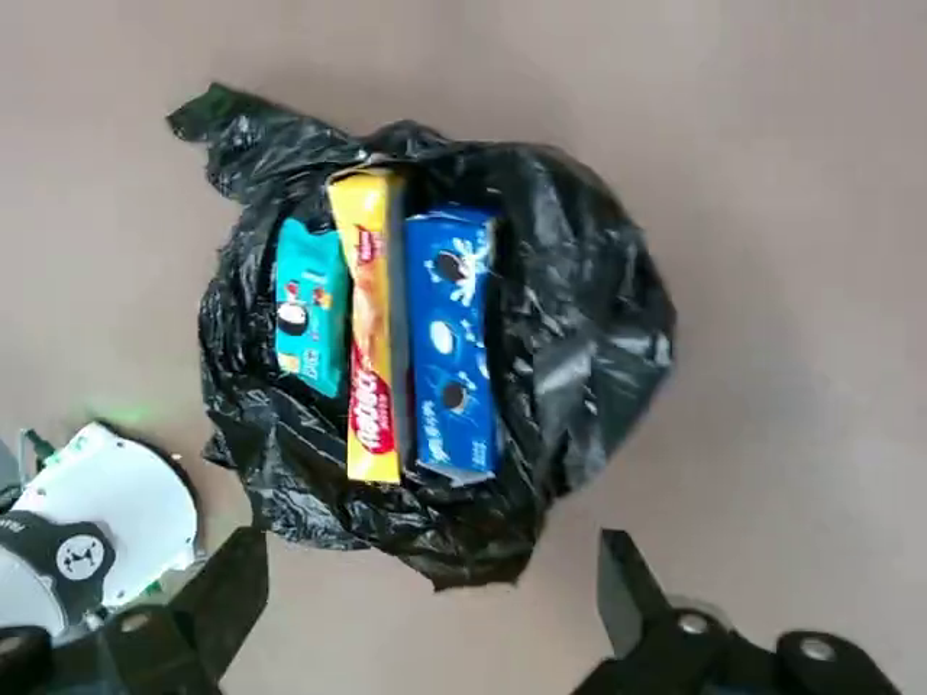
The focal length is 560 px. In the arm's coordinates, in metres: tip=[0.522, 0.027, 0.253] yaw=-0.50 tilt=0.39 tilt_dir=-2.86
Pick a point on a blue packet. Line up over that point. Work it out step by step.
Blue packet: pixel (452, 340)
Going straight down, the gripper lands at: (534, 347)
Error right in the picture ~ -0.060 m
Error up in the picture ~ -0.020 m
Picture right, in the arm's axes = (cos(yaw), sin(yaw)) = (cos(-0.50), sin(-0.50)) = (0.878, -0.479)
Picture up, in the arm's axes = (-sin(yaw), cos(yaw)) = (0.479, 0.878)
Move = error right * picture right + error up * picture up = -0.060 * (0.878, -0.479) + (-0.020) * (0.479, 0.878) = (-0.062, 0.011) m
Goal = tip + move = (0.522, 0.027) + (-0.062, 0.011) = (0.460, 0.038) m
Length of the move = sqrt((-0.062)**2 + 0.011**2) = 0.063 m
Already lined up (within 0.02 m)? 0.063 >= 0.02, so no
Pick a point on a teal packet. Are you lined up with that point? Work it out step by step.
Teal packet: pixel (307, 307)
Going straight down, the gripper lands at: (534, 347)
Error right in the picture ~ -0.185 m
Error up in the picture ~ -0.021 m (measured in the arm's xy plane; from this camera angle, the point appears above the landing spot)
Picture right, in the arm's axes = (cos(yaw), sin(yaw)) = (cos(-0.50), sin(-0.50)) = (0.878, -0.479)
Picture up, in the arm's axes = (-sin(yaw), cos(yaw)) = (0.479, 0.878)
Move = error right * picture right + error up * picture up = -0.185 * (0.878, -0.479) + (-0.021) * (0.479, 0.878) = (-0.172, 0.070) m
Goal = tip + move = (0.522, 0.027) + (-0.172, 0.070) = (0.350, 0.097) m
Length of the move = sqrt((-0.172)**2 + 0.070**2) = 0.186 m
Lined up (within 0.02 m)? 0.186 >= 0.02, so no
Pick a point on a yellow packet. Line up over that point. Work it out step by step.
Yellow packet: pixel (371, 326)
Going straight down, the gripper lands at: (534, 347)
Error right in the picture ~ -0.099 m
Error up in the picture ~ -0.004 m
Picture right, in the arm's axes = (cos(yaw), sin(yaw)) = (cos(-0.50), sin(-0.50)) = (0.878, -0.479)
Picture up, in the arm's axes = (-sin(yaw), cos(yaw)) = (0.479, 0.878)
Move = error right * picture right + error up * picture up = -0.099 * (0.878, -0.479) + (-0.004) * (0.479, 0.878) = (-0.089, 0.044) m
Goal = tip + move = (0.522, 0.027) + (-0.089, 0.044) = (0.433, 0.071) m
Length of the move = sqrt((-0.089)**2 + 0.044**2) = 0.099 m
Already lined up (within 0.02 m)? 0.099 >= 0.02, so no
